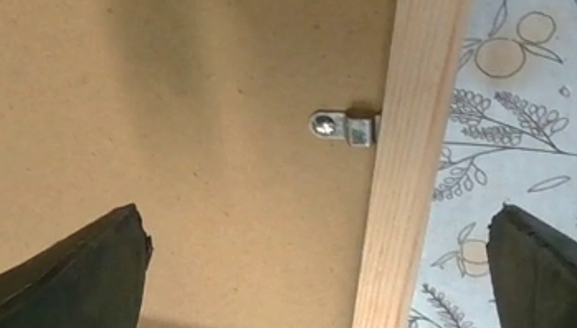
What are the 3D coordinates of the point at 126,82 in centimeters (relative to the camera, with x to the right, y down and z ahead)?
(-4.1, -2.1, 18.5)

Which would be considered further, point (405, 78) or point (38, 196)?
point (38, 196)

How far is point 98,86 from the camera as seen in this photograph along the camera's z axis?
18.8 cm

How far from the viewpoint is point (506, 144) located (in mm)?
181

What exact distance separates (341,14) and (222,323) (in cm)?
11.3

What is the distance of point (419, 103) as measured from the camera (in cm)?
15.4

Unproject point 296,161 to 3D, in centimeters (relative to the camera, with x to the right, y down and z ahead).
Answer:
(0.2, -0.1, 18.6)

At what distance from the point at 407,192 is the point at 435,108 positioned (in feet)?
0.080

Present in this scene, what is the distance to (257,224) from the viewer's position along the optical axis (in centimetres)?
20.2

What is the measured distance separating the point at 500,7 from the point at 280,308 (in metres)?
0.111

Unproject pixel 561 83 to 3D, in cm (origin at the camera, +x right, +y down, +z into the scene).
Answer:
(6.6, -1.9, 16.8)

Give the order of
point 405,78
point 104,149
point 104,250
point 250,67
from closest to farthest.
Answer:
point 104,250 → point 405,78 → point 250,67 → point 104,149

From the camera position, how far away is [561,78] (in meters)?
0.167

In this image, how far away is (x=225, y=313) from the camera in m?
0.225

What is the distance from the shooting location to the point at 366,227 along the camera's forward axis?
0.635 feet

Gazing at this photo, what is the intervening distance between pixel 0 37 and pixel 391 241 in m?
0.113

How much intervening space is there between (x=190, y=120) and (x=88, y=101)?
0.029 m

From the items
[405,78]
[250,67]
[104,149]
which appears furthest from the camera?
[104,149]

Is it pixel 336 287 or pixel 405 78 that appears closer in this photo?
pixel 405 78

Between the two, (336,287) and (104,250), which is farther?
(336,287)

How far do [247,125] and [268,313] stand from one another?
67 millimetres

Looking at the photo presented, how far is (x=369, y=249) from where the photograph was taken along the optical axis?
0.182 metres

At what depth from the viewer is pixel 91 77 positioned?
0.186m
